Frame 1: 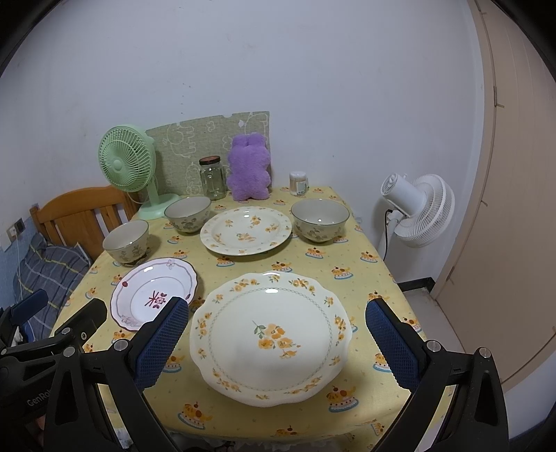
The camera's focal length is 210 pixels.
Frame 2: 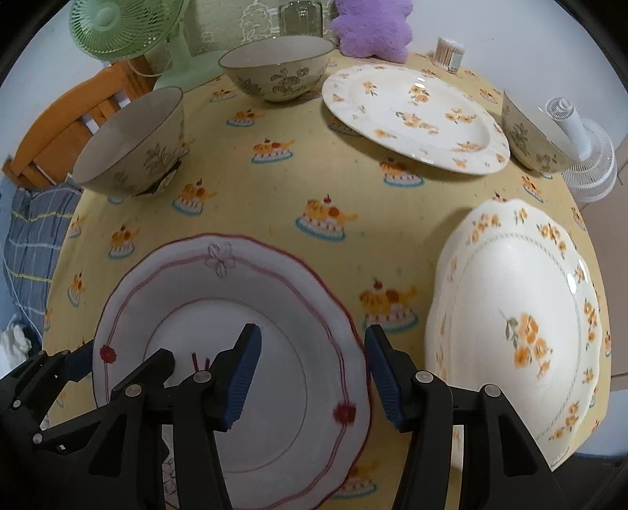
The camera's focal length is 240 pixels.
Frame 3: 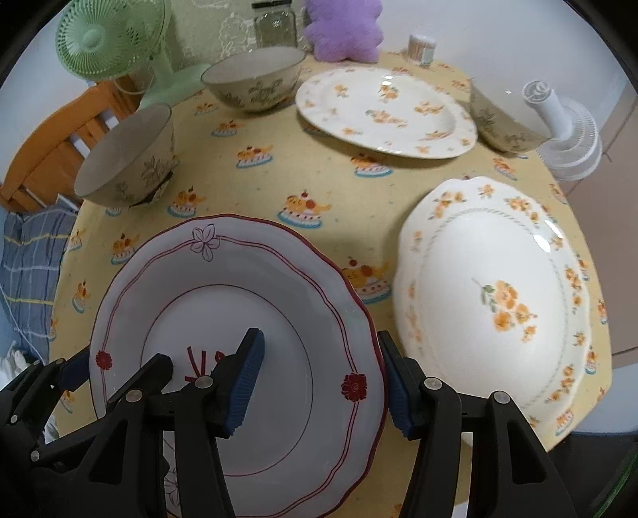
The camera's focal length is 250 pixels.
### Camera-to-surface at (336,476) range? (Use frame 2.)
0.082 meters

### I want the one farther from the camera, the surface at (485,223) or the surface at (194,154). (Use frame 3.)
the surface at (194,154)

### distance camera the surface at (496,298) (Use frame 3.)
0.155 meters

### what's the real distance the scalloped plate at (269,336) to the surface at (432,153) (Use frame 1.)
0.950 meters

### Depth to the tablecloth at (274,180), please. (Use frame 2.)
0.183 meters

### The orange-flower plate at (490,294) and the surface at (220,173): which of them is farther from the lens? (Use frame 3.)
the surface at (220,173)

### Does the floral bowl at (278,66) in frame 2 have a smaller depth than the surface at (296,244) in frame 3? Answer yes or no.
no

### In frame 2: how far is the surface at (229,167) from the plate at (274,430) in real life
0.203 meters

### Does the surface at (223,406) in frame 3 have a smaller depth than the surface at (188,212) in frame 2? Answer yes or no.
yes

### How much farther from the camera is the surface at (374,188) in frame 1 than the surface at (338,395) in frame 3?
0.687 meters

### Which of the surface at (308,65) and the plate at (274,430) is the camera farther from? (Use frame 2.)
the surface at (308,65)

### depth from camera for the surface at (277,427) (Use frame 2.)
0.111 meters

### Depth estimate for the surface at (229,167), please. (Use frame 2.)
0.192 meters

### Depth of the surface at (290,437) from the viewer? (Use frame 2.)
0.108 meters

